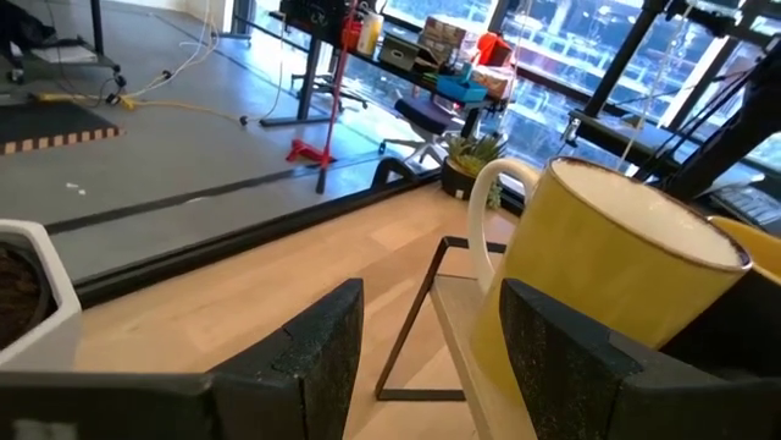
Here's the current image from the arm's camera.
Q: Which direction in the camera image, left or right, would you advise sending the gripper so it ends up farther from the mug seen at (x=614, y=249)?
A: left
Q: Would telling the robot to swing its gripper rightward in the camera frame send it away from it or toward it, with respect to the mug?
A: toward it
